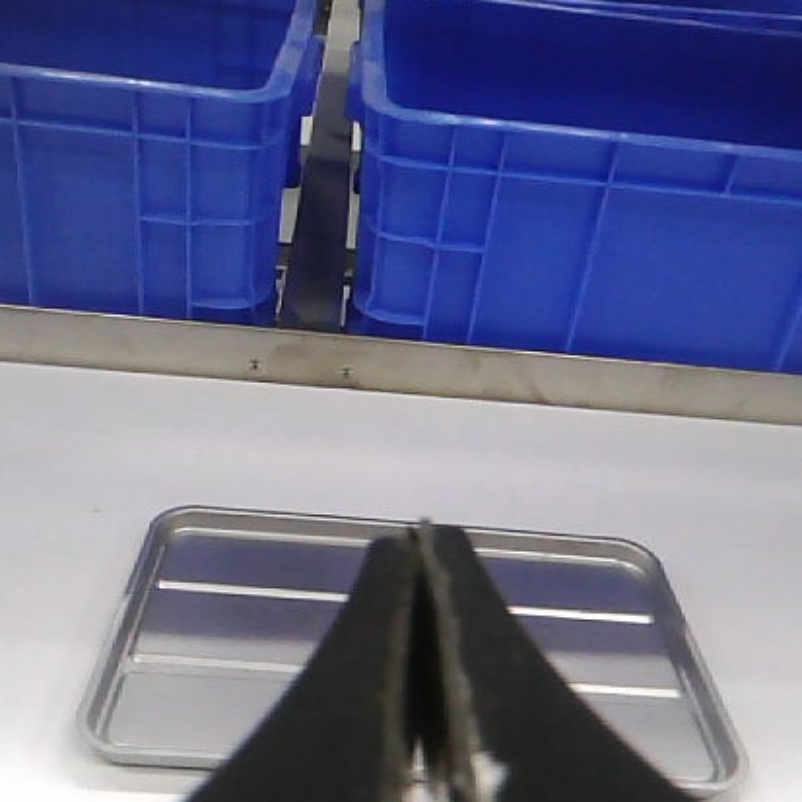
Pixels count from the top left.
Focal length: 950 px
[request] how far is the tray seen at (233, 597) off the gripper centerline, left or right? No need to be exact.
[reply] Best guess: 8 centimeters left.
[request] How far forward along the tool axis does the tray seen at (233, 597) sit relative to the gripper's fingertips? No need to be exact.
[reply] About 24 centimeters, forward only.
